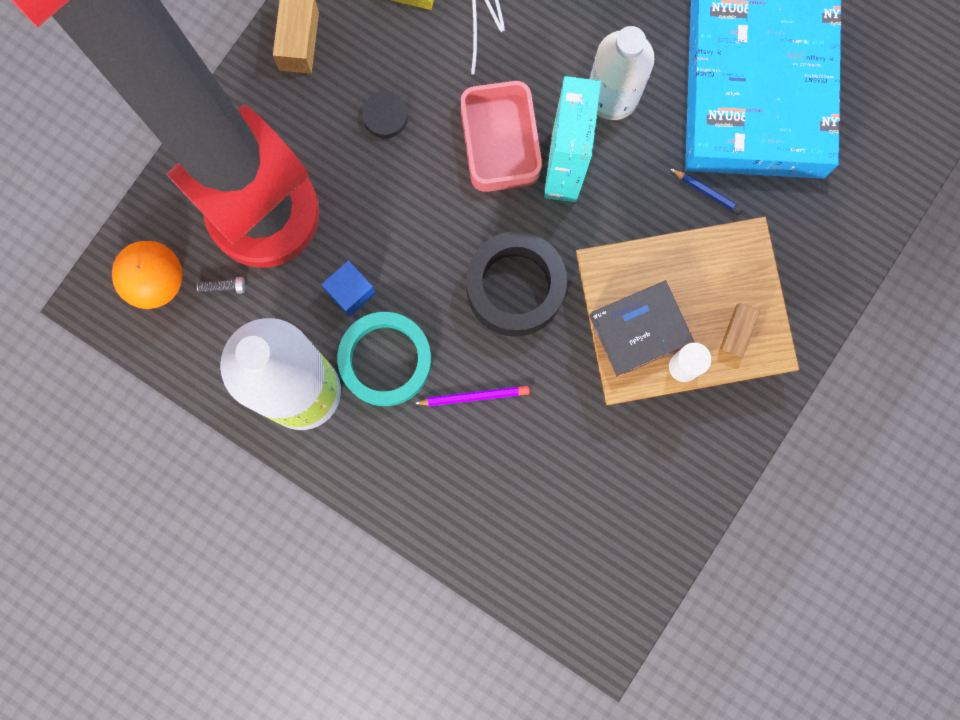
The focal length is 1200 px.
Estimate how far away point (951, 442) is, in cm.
213.8
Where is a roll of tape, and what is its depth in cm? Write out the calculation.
Pixel: (374, 324)
Opposite edges: (384, 312), (384, 405)
Apparent size = 405 - 312 = 93 px
True size ~ 10.4 cm
Depth = focal length * true size / apparent size = 1200 * 10.4 / 93 = 134.2 cm
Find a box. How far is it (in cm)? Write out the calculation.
Pixel: (572, 138)
Opposite edges: (552, 136), (592, 142)
Apparent size = sqrt((592 - 552)**2 + (142 - 136)**2) = 40 px
True size ~ 4.0 cm
Depth = focal length * true size / apparent size = 1200 * 4.0 / 40 = 120.0 cm
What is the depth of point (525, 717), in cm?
206.8
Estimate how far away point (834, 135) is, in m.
1.34
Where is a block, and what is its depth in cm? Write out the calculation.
Pixel: (739, 331)
Opposite edges: (730, 355), (748, 306)
Apparent size = sqrt((748 - 730)**2 + (355 - 306)**2) = 52 px
True size ~ 5.7 cm
Depth = focal length * true size / apparent size = 1200 * 5.7 / 52 = 131.5 cm
